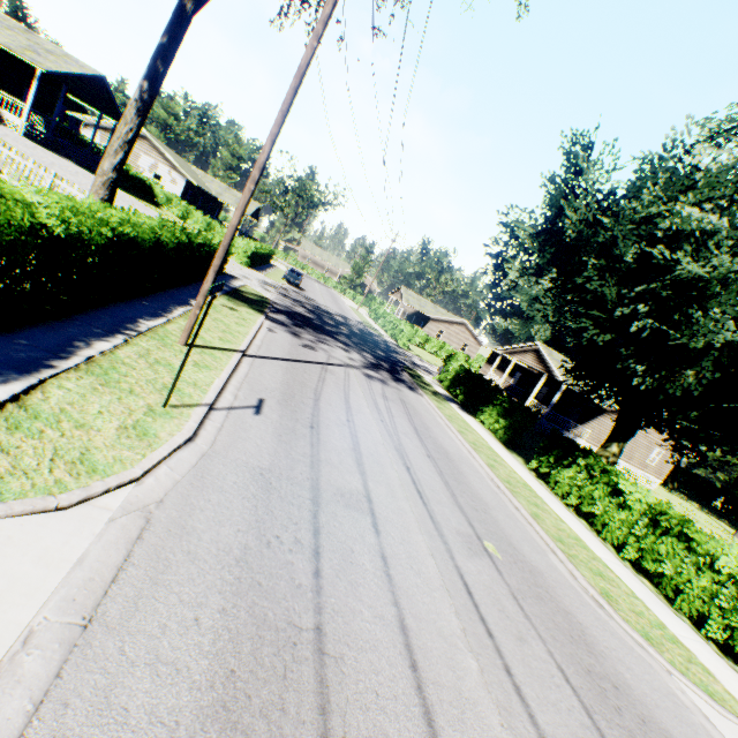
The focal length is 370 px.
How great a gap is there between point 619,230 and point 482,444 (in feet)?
29.7

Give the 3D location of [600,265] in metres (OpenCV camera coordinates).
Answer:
(7.50, -3.35, 11.98)

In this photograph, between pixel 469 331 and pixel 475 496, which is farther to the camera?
pixel 469 331

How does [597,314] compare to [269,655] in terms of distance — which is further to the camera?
[597,314]

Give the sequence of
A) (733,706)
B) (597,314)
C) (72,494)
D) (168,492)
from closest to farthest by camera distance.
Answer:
1. (72,494)
2. (168,492)
3. (733,706)
4. (597,314)

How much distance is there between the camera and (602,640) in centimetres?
657

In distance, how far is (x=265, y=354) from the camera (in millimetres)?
12148

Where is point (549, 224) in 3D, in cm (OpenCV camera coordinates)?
(689, -553, 1409)

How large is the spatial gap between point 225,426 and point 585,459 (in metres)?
12.9

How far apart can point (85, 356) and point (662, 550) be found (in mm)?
14702

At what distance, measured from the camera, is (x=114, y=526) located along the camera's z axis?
3865 mm

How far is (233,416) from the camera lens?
24.0ft

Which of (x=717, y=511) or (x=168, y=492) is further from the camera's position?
(x=717, y=511)

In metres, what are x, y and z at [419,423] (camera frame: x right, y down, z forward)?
(1.89, 2.06, 13.88)

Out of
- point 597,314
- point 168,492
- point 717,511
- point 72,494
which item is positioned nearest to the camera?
point 72,494

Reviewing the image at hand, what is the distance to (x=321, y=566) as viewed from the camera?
481 cm

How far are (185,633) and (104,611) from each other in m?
0.69

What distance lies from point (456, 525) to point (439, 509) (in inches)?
18.8

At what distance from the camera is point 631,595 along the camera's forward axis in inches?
348

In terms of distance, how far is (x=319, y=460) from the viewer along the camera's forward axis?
743 centimetres

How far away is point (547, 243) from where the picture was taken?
13.4 metres

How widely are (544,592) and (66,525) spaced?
307 inches

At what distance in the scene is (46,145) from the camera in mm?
26766
